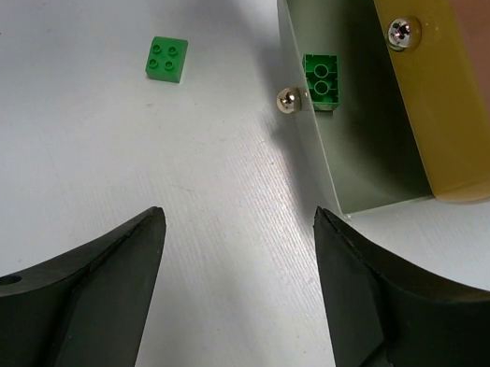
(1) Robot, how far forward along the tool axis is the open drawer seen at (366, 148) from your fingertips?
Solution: 15.8 centimeters
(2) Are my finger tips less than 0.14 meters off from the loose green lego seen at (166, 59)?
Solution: nope
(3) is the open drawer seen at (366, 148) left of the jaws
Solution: nope
